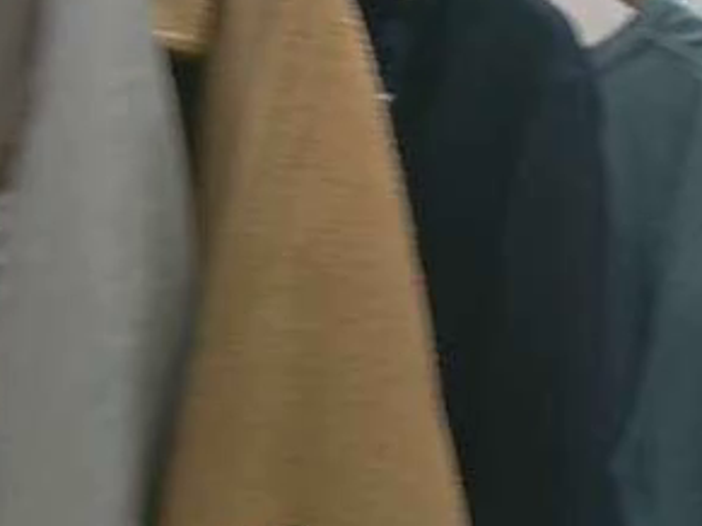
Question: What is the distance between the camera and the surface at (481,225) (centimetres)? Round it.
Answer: 53 centimetres

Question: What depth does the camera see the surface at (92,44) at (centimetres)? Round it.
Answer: 41 centimetres

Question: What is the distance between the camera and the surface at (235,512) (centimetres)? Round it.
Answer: 41 centimetres

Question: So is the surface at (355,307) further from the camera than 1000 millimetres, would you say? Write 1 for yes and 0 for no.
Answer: 0

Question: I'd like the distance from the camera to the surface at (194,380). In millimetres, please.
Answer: 445 millimetres

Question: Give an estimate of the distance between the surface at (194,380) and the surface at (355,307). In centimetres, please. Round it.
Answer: 8 centimetres

